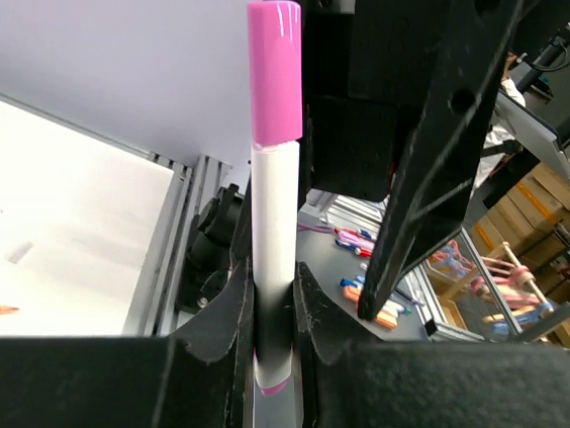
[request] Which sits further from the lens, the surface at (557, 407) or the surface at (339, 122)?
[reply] Farther: the surface at (339, 122)
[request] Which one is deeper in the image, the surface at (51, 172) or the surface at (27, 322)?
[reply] That would be the surface at (51, 172).
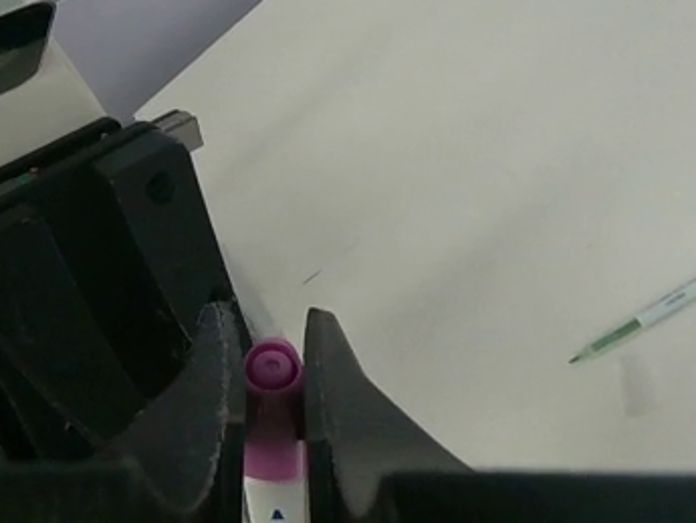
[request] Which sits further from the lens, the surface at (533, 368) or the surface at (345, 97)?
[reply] Farther: the surface at (345, 97)
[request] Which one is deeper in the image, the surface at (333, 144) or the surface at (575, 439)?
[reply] That would be the surface at (333, 144).
